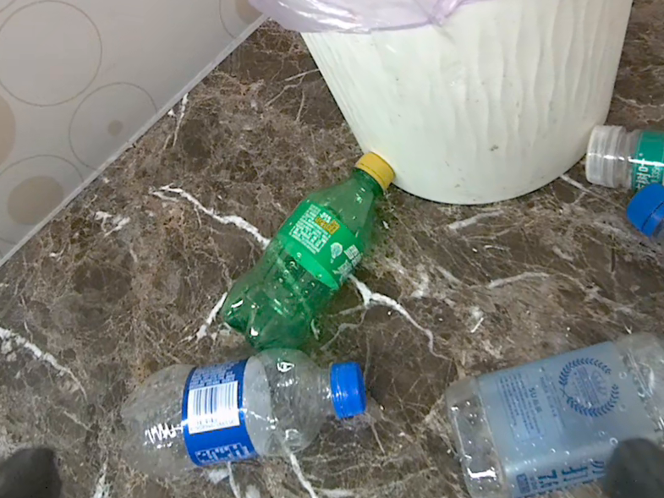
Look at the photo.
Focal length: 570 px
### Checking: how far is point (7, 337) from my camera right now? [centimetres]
52.8

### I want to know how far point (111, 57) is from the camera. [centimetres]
59.3

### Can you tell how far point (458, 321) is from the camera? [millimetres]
409

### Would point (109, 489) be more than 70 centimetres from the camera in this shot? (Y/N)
N

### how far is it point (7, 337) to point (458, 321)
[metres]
0.397

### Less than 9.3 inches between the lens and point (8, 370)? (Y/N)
N

